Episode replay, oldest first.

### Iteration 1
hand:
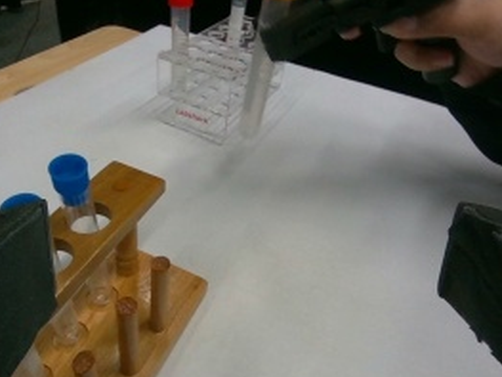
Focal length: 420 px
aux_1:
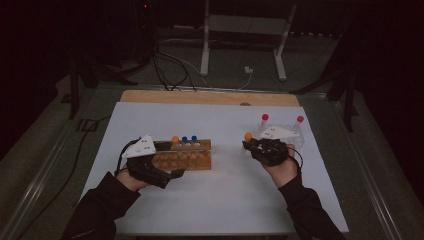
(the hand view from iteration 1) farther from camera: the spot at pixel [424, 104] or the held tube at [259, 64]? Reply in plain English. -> That would be the spot at pixel [424, 104].
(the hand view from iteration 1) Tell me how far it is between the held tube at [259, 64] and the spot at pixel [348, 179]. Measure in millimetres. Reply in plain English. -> Roughly 171mm in a straight line.

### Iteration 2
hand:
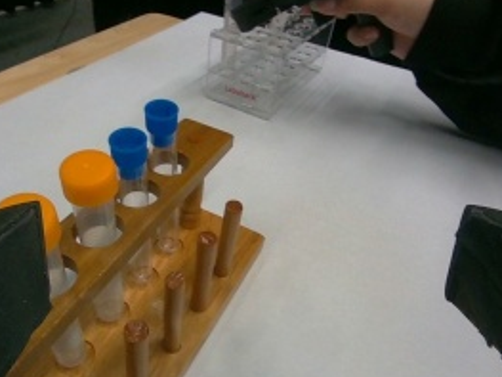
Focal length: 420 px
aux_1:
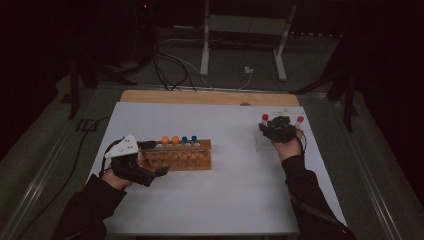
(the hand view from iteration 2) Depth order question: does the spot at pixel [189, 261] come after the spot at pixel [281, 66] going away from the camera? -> No
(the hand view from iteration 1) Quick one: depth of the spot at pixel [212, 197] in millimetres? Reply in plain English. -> I'd estimate 352mm.
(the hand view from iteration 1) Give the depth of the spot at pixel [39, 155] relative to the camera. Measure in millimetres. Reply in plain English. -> 359mm or so.
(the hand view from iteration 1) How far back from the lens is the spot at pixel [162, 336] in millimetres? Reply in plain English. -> Approximately 232mm.
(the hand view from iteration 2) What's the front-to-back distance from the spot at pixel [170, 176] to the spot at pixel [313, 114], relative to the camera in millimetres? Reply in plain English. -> 250mm.
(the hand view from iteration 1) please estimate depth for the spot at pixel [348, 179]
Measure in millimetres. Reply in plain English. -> It's roughly 402mm from the lens.
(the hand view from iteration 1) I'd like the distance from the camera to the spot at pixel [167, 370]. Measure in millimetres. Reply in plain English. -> Approximately 232mm.
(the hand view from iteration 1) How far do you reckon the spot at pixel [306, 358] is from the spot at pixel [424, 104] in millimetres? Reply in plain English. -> Around 406mm.
